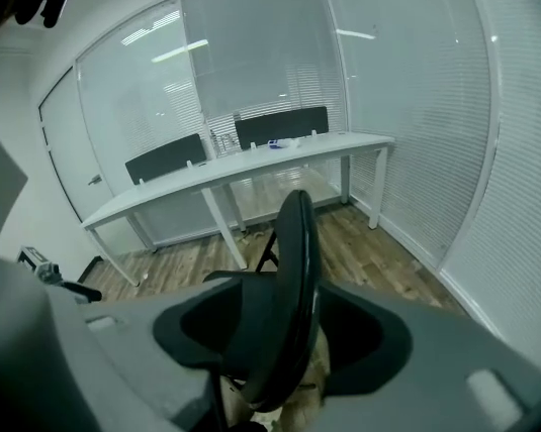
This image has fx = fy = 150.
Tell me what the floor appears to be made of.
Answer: The floor seems to be made of wood or wood-look planks.
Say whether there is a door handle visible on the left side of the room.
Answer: Yes, there is.
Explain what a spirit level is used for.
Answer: A spirit level is used to check whether a surface is perfectly horizontal or vertical.
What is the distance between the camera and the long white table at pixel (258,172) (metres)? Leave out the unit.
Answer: 0.76
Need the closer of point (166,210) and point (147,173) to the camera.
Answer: point (147,173)
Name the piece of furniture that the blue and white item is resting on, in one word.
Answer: Table
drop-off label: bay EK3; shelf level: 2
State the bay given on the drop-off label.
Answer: Bay EK3
